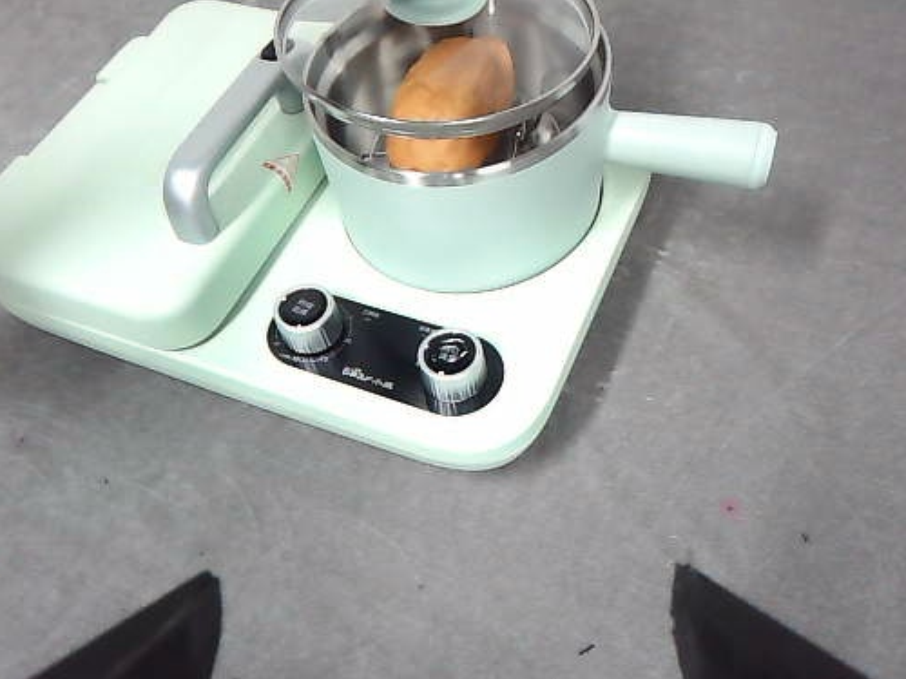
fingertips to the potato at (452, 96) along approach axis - 34 cm
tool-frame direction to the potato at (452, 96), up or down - up
